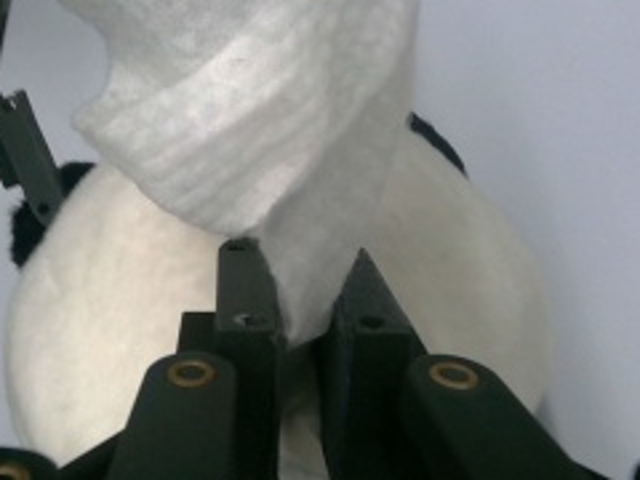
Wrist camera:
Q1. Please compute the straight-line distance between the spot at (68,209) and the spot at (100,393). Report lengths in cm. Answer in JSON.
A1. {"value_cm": 5.6}

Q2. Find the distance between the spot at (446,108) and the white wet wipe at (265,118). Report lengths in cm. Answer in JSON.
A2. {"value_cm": 19.6}

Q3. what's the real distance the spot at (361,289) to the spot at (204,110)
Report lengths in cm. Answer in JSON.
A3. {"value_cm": 3.6}

